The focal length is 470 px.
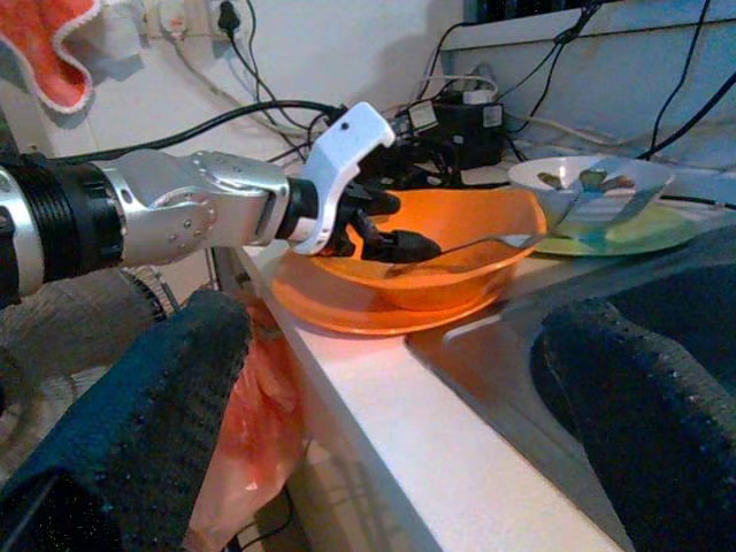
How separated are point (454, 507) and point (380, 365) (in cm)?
12.4

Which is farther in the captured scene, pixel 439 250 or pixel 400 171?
pixel 400 171

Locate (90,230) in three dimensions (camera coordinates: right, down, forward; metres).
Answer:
(-0.137, -0.018, 0.229)

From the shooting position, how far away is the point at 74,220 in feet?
0.730

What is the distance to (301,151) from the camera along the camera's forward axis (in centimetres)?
94.0

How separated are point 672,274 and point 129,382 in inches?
19.01

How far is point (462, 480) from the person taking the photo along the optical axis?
234 millimetres

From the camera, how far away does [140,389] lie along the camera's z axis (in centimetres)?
6.6

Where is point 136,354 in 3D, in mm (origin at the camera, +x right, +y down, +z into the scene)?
(-37, 14, 74)

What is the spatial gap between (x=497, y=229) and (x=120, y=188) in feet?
0.986

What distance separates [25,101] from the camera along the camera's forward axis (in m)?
0.752

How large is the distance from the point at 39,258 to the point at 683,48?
669 millimetres

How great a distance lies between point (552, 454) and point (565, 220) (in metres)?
0.295

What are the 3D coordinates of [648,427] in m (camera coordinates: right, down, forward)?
(0.044, 0.025, 0.071)

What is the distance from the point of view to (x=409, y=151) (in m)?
0.730

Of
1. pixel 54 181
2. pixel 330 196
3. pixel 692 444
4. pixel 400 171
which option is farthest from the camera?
pixel 400 171

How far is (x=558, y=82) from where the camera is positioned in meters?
0.734

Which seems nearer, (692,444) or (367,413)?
(692,444)

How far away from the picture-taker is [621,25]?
60.3cm

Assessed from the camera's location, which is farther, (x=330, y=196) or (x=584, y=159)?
(x=584, y=159)

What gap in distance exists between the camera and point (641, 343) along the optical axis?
0.077 m

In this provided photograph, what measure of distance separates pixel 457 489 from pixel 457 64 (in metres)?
0.933

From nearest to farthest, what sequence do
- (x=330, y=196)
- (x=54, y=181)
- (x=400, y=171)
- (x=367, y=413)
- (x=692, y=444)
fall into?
(x=692, y=444) → (x=54, y=181) → (x=367, y=413) → (x=330, y=196) → (x=400, y=171)
